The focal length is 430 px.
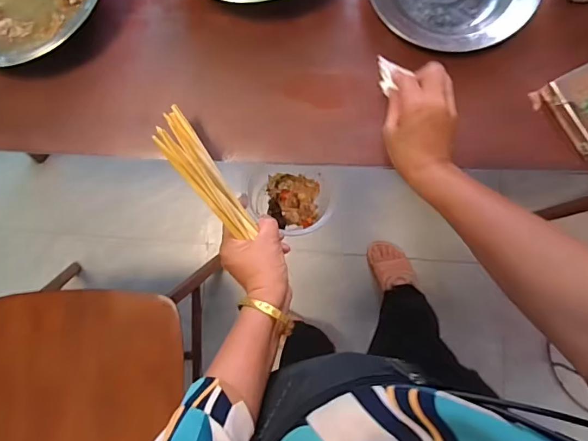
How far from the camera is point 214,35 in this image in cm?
50.1

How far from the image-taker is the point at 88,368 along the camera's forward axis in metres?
0.842

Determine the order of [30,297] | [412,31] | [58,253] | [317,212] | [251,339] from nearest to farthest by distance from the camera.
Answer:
[251,339], [412,31], [317,212], [30,297], [58,253]

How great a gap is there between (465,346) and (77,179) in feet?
3.853

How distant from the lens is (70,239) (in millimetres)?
1238

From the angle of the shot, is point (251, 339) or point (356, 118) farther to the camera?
point (356, 118)

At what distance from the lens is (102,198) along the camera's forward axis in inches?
48.36

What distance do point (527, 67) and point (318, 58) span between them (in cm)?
23.3

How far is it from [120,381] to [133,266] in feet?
1.520

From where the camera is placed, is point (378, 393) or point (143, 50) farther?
point (143, 50)

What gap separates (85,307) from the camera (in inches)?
32.71

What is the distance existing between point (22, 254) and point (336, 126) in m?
1.276

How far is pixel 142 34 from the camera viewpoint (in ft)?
1.626

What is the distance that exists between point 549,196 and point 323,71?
92.7cm

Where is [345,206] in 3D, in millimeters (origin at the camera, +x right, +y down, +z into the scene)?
(160, -54, 1424)

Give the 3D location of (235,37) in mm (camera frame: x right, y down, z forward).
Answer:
(-73, -226, 502)

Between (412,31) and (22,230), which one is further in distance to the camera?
(22,230)

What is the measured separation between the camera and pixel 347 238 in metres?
1.426

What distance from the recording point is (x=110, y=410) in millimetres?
839

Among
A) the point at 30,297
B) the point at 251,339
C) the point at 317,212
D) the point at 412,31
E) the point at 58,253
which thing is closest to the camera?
the point at 251,339

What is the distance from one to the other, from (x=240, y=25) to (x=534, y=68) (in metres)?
0.342

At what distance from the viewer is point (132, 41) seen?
49.6 cm

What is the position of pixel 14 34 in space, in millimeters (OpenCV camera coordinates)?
(-332, -221, 460)
